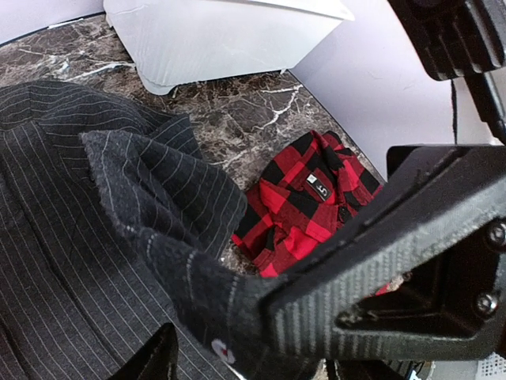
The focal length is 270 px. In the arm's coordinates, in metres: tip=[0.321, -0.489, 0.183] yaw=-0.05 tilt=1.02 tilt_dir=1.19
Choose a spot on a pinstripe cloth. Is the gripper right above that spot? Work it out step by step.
Pinstripe cloth: pixel (83, 301)
Spot straight below the gripper: (252, 334)
Offset right in the image ≈ -0.079 m
Offset up in the image ≈ 0.015 m
Image right, in the arm's axes = (cos(yaw), sin(yaw)) = (cos(-0.05), sin(-0.05)) = (0.999, -0.050)
Image up, in the arm's axes = (-sin(yaw), cos(yaw)) = (0.050, 0.999)
Move = offset right × image right + offset up × image up = -0.079 × (0.999, -0.050) + 0.015 × (0.050, 0.999) = (-0.078, 0.019) m
Goal = tip + move = (0.321, -0.489) + (-0.078, 0.019) = (0.243, -0.470) m
Length of the move = √((-0.078)² + 0.019²) = 0.080 m
Lined up (within 0.02 m)? 0.080 ≥ 0.02, so no
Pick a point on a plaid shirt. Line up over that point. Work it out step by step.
Plaid shirt: pixel (315, 185)
Spot straight below the gripper: (252, 334)
Offset right in the image ≈ 0.158 m
Offset up in the image ≈ 0.173 m
Image right, in the arm's axes = (cos(yaw), sin(yaw)) = (cos(-0.05), sin(-0.05)) = (0.999, -0.050)
Image up, in the arm's axes = (-sin(yaw), cos(yaw)) = (0.050, 0.999)
Move = offset right × image right + offset up × image up = 0.158 × (0.999, -0.050) + 0.173 × (0.050, 0.999) = (0.166, 0.165) m
Goal = tip + move = (0.321, -0.489) + (0.166, 0.165) = (0.487, -0.324) m
Length of the move = √(0.166² + 0.165²) = 0.234 m
Lined up before the move (within 0.02 m)? 0.234 ≥ 0.02, so no
